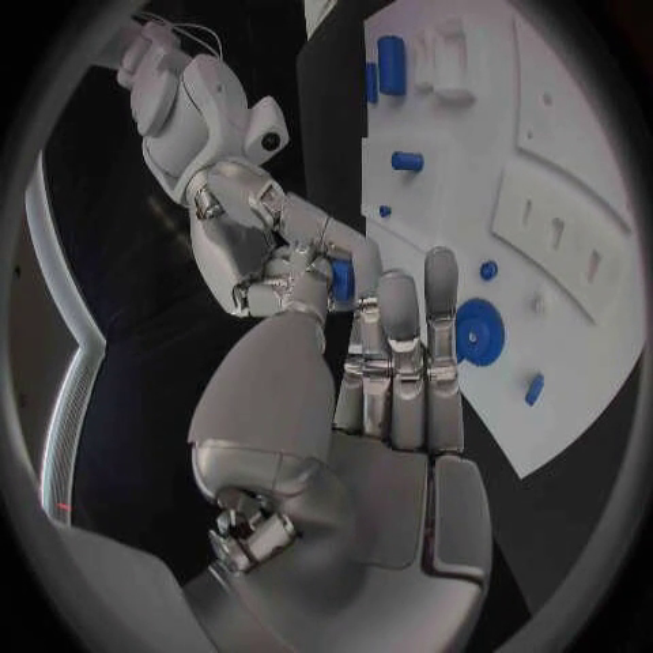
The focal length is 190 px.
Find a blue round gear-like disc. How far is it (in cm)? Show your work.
Location: (478, 331)
Opposite edges: (480, 298), (480, 366)
Span in the image = 366 − 298 = 68 px
Physical span ≈ 5.8 cm
Distance = focal length × physical span / span in the image = 190 × 5.8 / 68 = 16.2 cm
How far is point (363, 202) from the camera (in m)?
0.276
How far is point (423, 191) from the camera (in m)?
0.168
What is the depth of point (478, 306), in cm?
14.9
